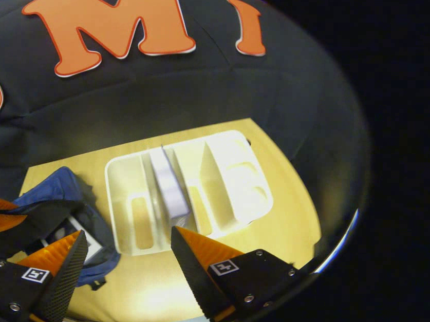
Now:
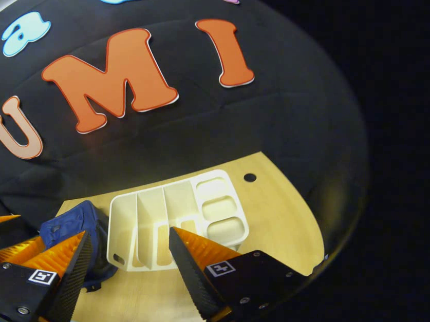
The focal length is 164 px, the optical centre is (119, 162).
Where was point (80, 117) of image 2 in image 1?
[64, 54]
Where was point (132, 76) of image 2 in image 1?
[149, 16]
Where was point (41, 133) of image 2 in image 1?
[2, 82]
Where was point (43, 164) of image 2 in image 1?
[2, 123]
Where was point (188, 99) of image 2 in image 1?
[202, 54]
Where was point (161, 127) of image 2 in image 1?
[165, 77]
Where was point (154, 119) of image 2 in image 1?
[160, 67]
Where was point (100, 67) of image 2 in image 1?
[110, 1]
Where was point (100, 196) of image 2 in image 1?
[74, 159]
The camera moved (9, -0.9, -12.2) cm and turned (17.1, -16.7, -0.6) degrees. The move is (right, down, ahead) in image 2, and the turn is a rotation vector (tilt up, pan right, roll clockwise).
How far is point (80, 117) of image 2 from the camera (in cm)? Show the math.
Same point in image 1: (64, 54)
Lens distortion: too large to triangulate
Estimated depth ≈ 45.5 cm
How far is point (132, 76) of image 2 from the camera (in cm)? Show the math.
Same point in image 1: (149, 16)
Lens distortion: too large to triangulate
Estimated depth ≈ 36.9 cm
